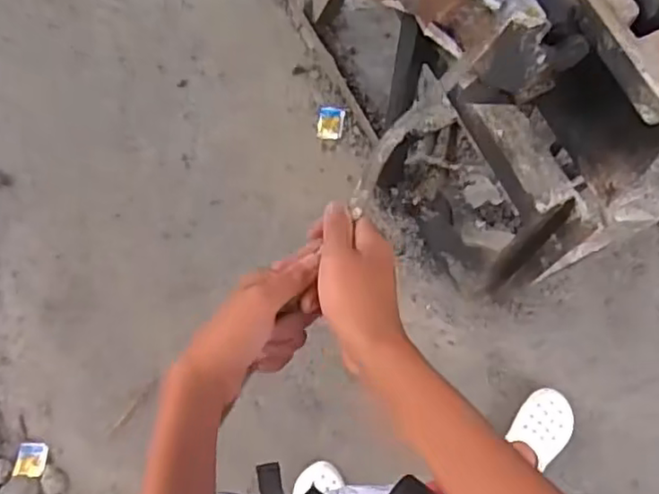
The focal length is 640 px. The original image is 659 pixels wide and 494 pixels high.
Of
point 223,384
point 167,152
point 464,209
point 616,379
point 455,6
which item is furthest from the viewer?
point 167,152

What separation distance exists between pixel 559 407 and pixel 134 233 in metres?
0.968

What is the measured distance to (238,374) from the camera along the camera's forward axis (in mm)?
419

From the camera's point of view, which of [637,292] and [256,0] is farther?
[256,0]

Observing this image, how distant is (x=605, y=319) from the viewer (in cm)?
133.1

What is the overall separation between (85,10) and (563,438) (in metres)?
1.433

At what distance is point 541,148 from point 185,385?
63.4 cm

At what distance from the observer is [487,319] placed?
53.04 inches

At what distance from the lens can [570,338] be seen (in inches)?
52.17

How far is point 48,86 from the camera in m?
1.534

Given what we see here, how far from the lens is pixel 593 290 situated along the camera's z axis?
4.393 feet

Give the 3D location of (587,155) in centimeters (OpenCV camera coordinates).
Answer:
(32.7, -11.5, 79.7)

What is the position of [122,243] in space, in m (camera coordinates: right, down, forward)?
(-0.456, -0.007, 1.427)

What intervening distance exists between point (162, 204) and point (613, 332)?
3.332 feet

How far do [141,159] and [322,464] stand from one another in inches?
30.71

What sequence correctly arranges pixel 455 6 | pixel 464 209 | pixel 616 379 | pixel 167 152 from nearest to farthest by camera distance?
pixel 455 6
pixel 464 209
pixel 616 379
pixel 167 152

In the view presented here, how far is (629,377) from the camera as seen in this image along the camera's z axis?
1310 mm

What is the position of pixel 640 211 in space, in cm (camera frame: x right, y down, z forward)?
(40.9, -4.7, 82.4)

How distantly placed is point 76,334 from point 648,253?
1.266m

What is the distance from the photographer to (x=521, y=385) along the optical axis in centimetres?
132.8

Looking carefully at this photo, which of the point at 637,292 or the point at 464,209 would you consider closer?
the point at 464,209

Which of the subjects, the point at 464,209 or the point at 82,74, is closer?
the point at 464,209

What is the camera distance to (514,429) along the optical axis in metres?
1.254
